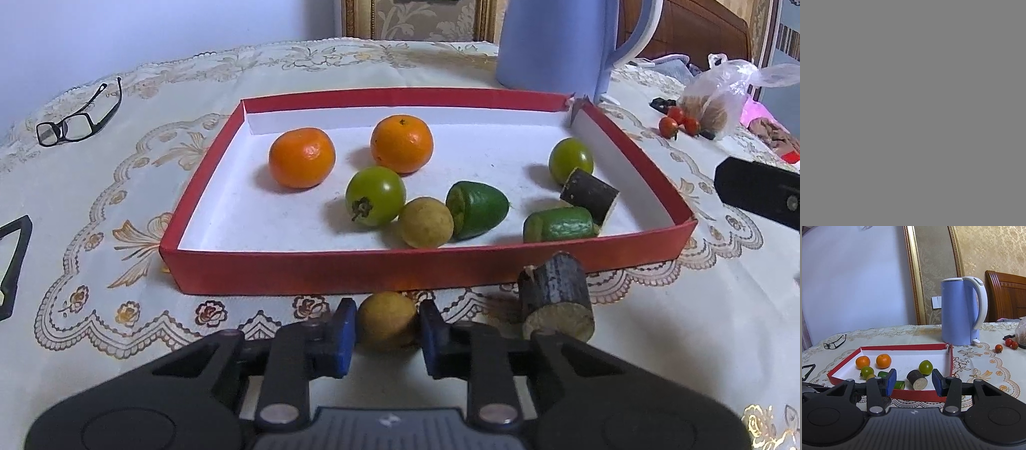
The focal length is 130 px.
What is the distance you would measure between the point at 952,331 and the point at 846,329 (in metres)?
1.02

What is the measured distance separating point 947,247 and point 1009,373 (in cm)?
95.2

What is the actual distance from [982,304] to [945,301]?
0.13 meters

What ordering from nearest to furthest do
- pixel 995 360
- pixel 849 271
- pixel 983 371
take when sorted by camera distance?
1. pixel 983 371
2. pixel 995 360
3. pixel 849 271

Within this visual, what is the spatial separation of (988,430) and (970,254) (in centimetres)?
117.3

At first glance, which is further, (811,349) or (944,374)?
(811,349)

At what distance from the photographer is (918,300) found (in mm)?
914

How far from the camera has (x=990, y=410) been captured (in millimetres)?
48

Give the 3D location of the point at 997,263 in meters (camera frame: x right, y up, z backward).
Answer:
(0.760, 0.686, -0.837)

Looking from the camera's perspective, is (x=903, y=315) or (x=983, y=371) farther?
(x=903, y=315)

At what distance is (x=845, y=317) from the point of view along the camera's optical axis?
1.06 metres

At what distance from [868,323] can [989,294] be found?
107.4 centimetres

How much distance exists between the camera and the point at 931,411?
54 millimetres

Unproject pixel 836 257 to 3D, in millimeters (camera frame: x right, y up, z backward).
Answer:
(-728, 758, -873)

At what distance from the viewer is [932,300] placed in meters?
0.92

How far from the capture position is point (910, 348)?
15.70 inches

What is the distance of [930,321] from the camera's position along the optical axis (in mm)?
982

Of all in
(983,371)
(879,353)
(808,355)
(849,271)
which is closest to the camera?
(983,371)

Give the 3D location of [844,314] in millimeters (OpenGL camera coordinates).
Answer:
(-638, 223, -1051)

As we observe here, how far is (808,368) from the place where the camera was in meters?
0.39

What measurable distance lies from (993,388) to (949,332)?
0.38 meters

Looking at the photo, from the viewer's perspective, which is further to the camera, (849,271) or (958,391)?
(849,271)

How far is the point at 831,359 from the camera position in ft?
1.47
